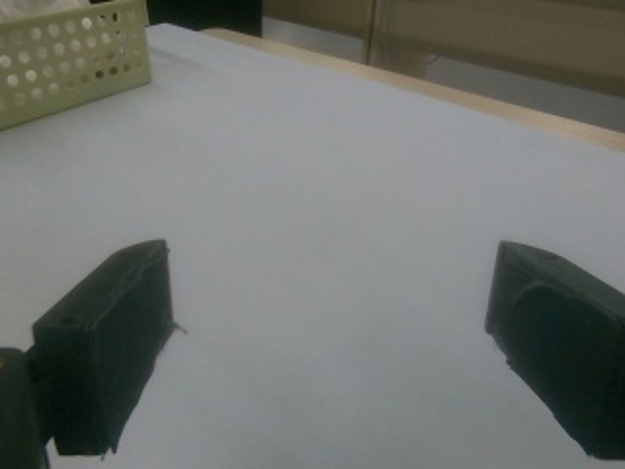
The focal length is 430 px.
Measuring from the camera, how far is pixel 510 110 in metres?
0.469

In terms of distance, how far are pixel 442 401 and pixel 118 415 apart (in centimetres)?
14.4

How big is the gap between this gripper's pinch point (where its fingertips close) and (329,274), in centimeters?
12.1

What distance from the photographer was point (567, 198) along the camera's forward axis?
30.1 centimetres

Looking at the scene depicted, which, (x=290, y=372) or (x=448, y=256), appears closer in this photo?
(x=290, y=372)

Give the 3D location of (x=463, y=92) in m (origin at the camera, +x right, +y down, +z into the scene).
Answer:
(0.175, -0.165, 0.502)

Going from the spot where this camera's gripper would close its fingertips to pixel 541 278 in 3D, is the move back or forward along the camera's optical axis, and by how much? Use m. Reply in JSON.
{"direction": "back", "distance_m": 0.029}

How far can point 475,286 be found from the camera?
23.1 centimetres

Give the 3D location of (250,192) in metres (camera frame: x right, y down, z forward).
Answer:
(-0.042, -0.029, 0.290)

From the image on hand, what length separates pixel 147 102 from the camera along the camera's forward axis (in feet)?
1.328

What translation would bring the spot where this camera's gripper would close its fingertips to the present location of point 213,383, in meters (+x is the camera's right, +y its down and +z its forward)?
(-0.045, 0.057, 0.065)

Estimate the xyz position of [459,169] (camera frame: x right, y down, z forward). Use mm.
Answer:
(111, -49, 327)

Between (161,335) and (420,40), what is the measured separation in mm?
1822

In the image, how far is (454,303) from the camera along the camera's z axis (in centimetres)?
22.0

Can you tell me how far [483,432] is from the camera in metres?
0.168

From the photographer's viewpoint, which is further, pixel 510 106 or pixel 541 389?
pixel 510 106

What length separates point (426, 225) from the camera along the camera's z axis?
27.0 centimetres

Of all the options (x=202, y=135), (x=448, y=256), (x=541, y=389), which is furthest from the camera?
(x=202, y=135)

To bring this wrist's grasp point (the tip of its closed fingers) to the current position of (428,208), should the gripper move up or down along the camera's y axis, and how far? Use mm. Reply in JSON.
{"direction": "up", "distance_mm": 24}

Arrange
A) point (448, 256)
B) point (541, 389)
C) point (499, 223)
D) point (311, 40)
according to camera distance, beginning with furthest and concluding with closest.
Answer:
point (311, 40) > point (499, 223) > point (448, 256) > point (541, 389)

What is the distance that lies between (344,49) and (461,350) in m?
1.908

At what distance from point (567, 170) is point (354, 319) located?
23.0 cm

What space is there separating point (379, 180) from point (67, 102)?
300mm

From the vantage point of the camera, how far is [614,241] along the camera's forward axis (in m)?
0.265

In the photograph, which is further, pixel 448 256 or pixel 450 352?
pixel 448 256

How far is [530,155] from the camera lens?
0.347 meters

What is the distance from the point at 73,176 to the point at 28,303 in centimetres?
12.4
